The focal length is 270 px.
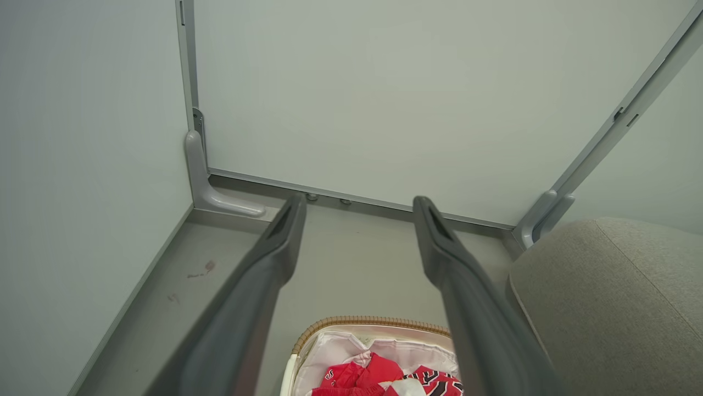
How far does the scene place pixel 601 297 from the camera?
419 millimetres

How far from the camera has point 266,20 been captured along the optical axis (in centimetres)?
49.7

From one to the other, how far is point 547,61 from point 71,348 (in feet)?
3.052

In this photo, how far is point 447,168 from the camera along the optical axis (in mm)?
719

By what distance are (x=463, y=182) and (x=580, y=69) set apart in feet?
1.186

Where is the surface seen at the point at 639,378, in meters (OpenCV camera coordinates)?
(0.400, 0.266, 0.338)

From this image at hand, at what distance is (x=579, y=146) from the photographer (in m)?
0.689

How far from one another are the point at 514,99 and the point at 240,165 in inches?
27.05

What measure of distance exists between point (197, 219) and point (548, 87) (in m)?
0.890

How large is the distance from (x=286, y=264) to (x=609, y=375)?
0.565 meters

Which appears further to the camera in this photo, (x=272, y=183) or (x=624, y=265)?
(x=272, y=183)

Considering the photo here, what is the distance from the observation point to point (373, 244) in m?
0.748

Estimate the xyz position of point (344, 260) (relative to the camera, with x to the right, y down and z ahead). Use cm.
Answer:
(-2.1, 18.4, 68.1)

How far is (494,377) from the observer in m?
0.052

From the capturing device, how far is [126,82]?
0.314 metres

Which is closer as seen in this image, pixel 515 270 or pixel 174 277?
pixel 174 277

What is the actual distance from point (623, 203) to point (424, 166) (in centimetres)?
68.9

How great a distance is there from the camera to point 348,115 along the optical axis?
61.9 cm

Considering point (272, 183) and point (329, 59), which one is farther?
point (272, 183)

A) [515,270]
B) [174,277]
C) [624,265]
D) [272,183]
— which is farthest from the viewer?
[272,183]

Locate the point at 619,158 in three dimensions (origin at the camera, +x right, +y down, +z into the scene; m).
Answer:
(0.745, -0.084, 0.713)

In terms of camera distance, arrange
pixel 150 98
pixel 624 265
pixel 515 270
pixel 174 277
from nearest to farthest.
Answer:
1. pixel 150 98
2. pixel 624 265
3. pixel 174 277
4. pixel 515 270

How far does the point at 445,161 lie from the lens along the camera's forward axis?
2.315ft
